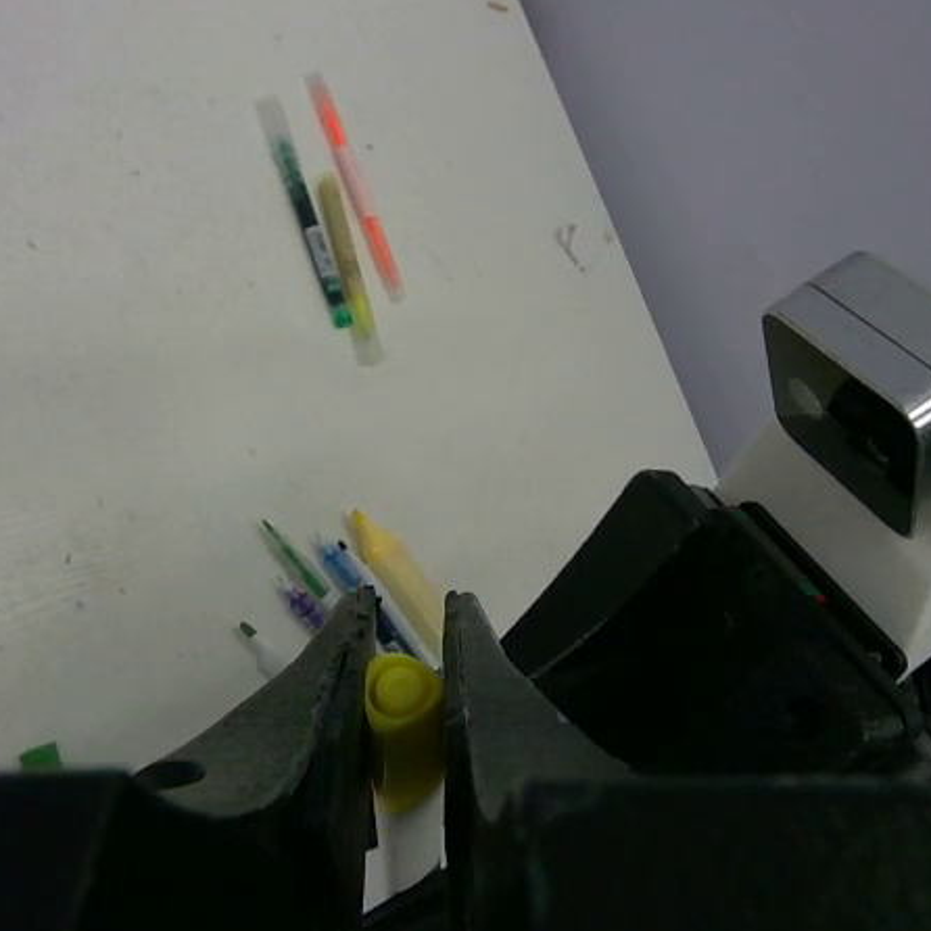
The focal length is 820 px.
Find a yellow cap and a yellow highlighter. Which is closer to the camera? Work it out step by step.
Yellow cap: at (403, 691), depth ≈ 11.1 cm
Yellow highlighter: at (328, 191), depth ≈ 48.0 cm
Comparison: 11.1 < 48.0
Closer: yellow cap
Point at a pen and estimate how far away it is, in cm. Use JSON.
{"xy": [270, 107], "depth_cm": 47.4}
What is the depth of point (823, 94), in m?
0.659
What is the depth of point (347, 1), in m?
0.560
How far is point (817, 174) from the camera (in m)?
0.673
